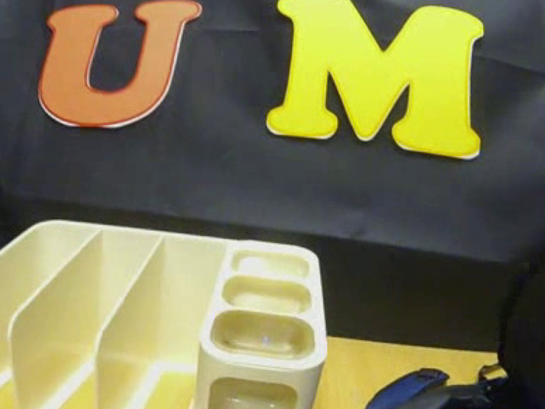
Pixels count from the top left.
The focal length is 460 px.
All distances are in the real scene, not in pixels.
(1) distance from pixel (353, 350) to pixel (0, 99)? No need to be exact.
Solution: ~808 millimetres
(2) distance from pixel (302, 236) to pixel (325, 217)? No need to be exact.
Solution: ~48 millimetres
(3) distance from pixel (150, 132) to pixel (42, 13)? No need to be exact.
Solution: ~394 millimetres
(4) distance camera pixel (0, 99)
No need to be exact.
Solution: ~715 millimetres
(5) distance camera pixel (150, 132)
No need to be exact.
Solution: ~707 millimetres
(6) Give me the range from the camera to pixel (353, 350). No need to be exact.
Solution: ~624 millimetres
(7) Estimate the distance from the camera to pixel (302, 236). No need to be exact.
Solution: ~668 millimetres
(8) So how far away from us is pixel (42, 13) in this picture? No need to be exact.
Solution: ~722 millimetres
